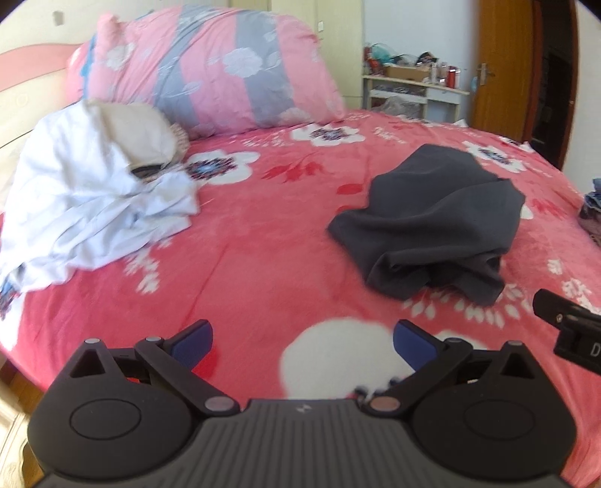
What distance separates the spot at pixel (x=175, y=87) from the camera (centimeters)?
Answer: 62.2 cm.
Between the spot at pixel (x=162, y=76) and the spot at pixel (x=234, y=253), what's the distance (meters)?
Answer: 0.650 m.
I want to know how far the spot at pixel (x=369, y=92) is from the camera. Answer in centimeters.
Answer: 186.4 cm.
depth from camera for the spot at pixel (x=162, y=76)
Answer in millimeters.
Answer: 589 mm.
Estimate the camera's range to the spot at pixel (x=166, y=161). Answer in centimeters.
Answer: 49.9 cm.
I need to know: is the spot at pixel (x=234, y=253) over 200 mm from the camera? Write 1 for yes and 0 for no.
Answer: 1
